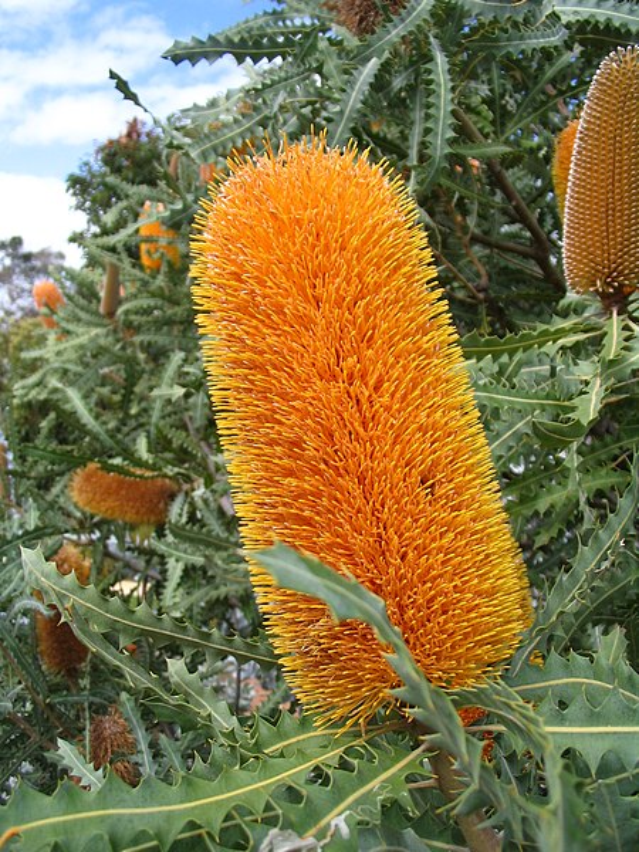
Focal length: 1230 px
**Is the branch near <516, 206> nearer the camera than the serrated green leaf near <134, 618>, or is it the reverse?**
The serrated green leaf, by the look of it.

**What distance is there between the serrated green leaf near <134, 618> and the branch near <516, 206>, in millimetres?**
About 376 mm apart.

